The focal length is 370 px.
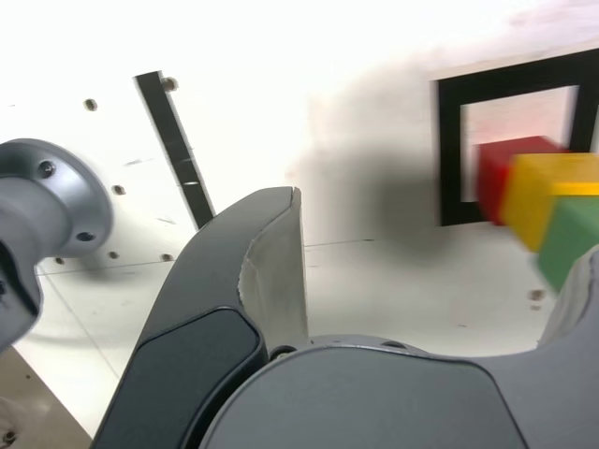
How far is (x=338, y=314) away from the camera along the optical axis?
334mm

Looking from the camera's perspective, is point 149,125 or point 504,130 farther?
point 149,125

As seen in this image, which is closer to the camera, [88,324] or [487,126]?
[487,126]

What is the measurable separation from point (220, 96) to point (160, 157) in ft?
0.22

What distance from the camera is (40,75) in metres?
0.25

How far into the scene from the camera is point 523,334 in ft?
1.05

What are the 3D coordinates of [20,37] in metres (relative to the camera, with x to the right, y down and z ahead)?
(-0.183, -0.124, 0.240)

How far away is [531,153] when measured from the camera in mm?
214

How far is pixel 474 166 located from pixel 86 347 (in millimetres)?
428

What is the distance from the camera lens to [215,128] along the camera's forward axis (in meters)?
0.26

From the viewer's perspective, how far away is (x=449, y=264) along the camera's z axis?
0.959 feet

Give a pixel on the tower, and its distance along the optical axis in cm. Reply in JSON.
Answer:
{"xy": [534, 201], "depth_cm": 18.0}

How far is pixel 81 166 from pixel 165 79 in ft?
0.33

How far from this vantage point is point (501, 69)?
21.7 cm

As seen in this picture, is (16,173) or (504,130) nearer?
(504,130)

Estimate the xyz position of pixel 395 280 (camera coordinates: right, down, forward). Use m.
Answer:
(0.083, 0.046, 0.306)

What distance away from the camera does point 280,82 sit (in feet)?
0.77

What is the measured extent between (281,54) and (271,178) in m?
0.09
